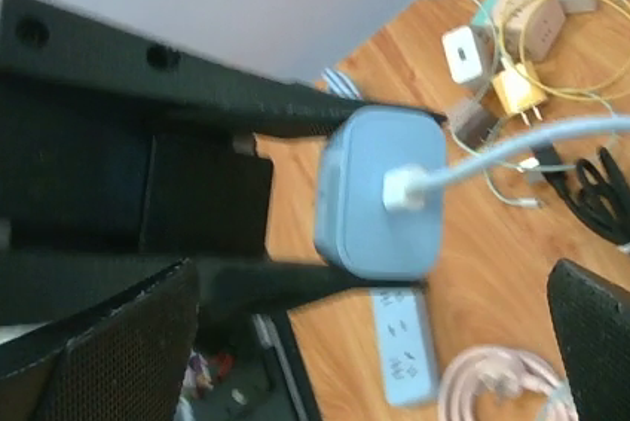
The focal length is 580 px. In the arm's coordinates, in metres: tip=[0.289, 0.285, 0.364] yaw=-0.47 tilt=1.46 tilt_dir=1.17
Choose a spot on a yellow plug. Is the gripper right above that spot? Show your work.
Yellow plug: pixel (520, 97)
Spot straight below the gripper: (375, 276)
Error right in the picture: about -0.017 m (as if seen from straight overhead; perspective puts the point's pixel right of the landing spot)
Error up in the picture: about 0.320 m
Picture right, in the arm's axes = (cos(yaw), sin(yaw)) = (cos(-0.47), sin(-0.47)) = (0.892, -0.453)
Picture up, in the arm's axes = (-sin(yaw), cos(yaw)) = (0.453, 0.892)
Move = error right * picture right + error up * picture up = -0.017 * (0.892, -0.453) + 0.320 * (0.453, 0.892) = (0.130, 0.293) m
Goal = tip + move = (0.289, 0.285) + (0.130, 0.293) = (0.419, 0.578) m
Length of the move = sqrt(0.130^2 + 0.293^2) = 0.321 m
Lined up (within 0.02 m)? 0.321 >= 0.02, so no
